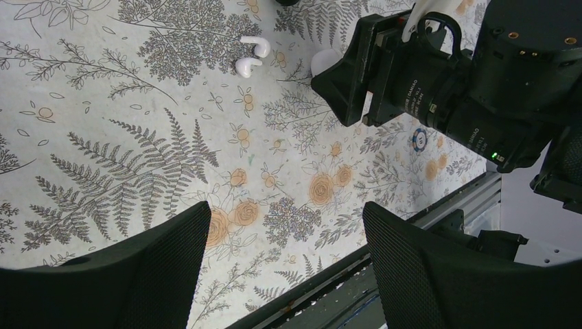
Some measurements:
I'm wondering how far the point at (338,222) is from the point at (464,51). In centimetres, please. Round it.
25cm.
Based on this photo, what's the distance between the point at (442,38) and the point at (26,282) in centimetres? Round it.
30cm.
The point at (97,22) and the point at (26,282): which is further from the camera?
The point at (97,22).
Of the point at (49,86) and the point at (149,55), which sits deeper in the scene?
The point at (149,55).
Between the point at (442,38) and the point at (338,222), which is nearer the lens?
The point at (442,38).
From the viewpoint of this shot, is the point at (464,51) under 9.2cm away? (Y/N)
N.
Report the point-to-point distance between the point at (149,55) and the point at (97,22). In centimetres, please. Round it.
4cm.
